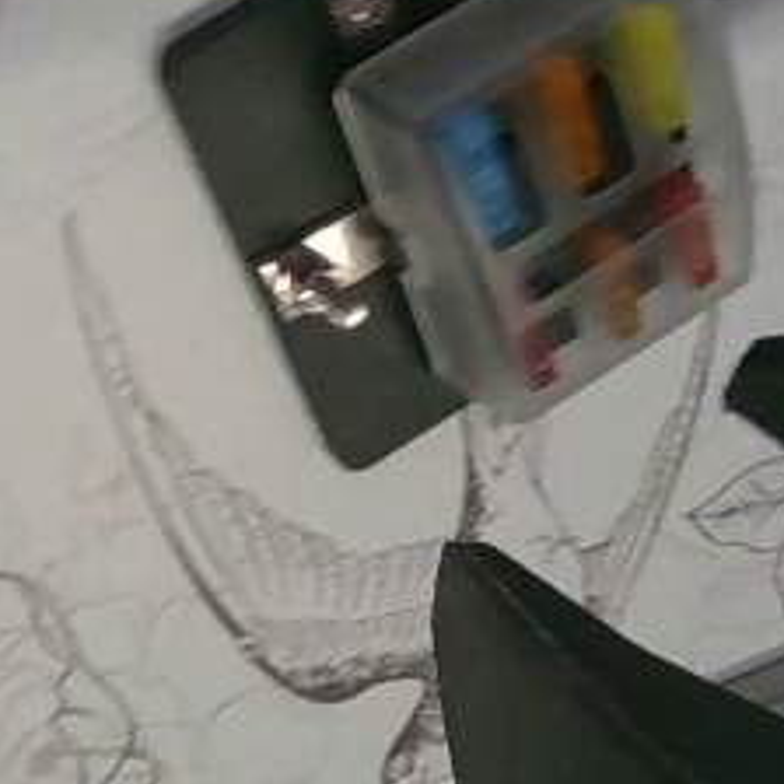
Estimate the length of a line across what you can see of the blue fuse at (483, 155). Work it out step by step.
True span ~ 2.1 cm
Edge pixels: (459, 106), (522, 236)
Span in the image = sqrt((522 - 459)**2 + (236 - 106)**2) = 144 px
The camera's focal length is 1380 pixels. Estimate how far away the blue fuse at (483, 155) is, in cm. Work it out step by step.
Depth = focal length * true span / span in the image = 1380 * 2.1 / 144 = 20.1 cm
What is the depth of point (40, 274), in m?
0.204
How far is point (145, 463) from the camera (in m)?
0.229
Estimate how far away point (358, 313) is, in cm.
22.4
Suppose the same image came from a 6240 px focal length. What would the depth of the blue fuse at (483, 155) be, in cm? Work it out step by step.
Depth = focal length * true span / span in the image = 6240 * 2.1 / 144 = 91.0 cm
